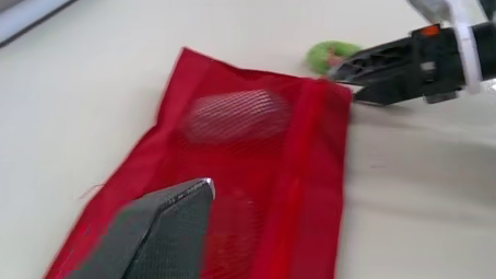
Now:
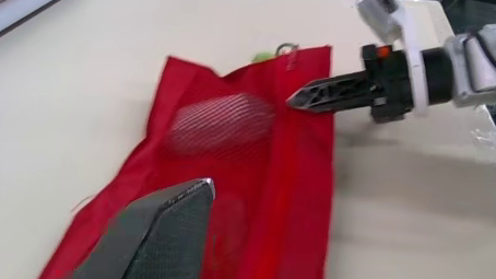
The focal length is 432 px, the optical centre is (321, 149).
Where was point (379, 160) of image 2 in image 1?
[413, 147]
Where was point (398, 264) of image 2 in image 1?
[432, 248]
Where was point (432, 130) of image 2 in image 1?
[465, 120]
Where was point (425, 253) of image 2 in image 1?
[458, 238]
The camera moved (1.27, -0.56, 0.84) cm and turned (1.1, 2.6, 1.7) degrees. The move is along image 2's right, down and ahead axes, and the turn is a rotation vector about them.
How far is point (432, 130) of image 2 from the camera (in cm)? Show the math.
Same point in image 1: (465, 120)
Lens distortion: small
With the camera's turn undone = (465, 120) rotated by (-1.1, -2.6, -1.7) degrees = (443, 125)
Disparity in x = 443 - 432 = 11 px
Pixels from centre = 443 - 321 = 122 px
Depth = (focal length * move right - pixels from centre * move ahead) / disparity = (432 * 1.27 - 122 * 0.84) / 11 = (548.64 - 102.48) / 11 = 446.16 / 11 = 40.6 cm
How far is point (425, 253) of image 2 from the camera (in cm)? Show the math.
Same point in image 1: (458, 238)
Lens distortion: small
With the camera's turn undone = (458, 238) rotated by (-1.1, -2.6, -1.7) degrees = (440, 242)
Disparity in x = 440 - 425 = 15 px
Pixels from centre = 440 - 321 = 119 px
Depth = (focal length * move right - pixels from centre * move ahead) / disparity = (432 * 1.27 - 119 * 0.84) / 15 = (548.64 - 99.96) / 15 = 448.68 / 15 = 29.9 cm
